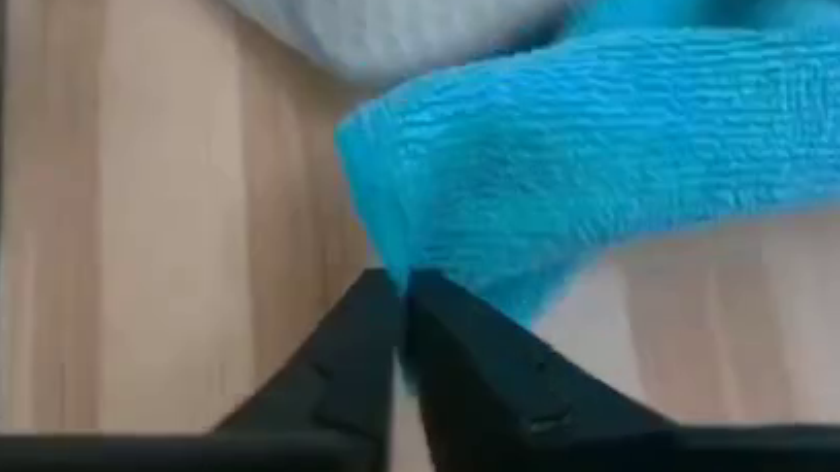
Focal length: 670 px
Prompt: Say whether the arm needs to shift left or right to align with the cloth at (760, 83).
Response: right

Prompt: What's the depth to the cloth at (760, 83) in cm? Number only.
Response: 11.8

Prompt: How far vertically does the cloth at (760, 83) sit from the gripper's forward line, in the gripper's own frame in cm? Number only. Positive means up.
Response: 3.0

